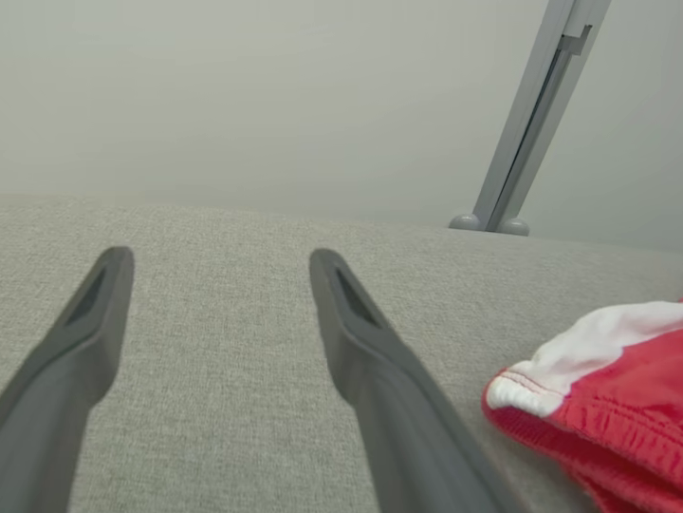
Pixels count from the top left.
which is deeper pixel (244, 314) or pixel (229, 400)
pixel (244, 314)
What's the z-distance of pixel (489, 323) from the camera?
29.3 cm
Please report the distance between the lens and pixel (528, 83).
63.4 cm
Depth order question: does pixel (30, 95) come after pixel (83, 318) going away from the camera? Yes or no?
yes
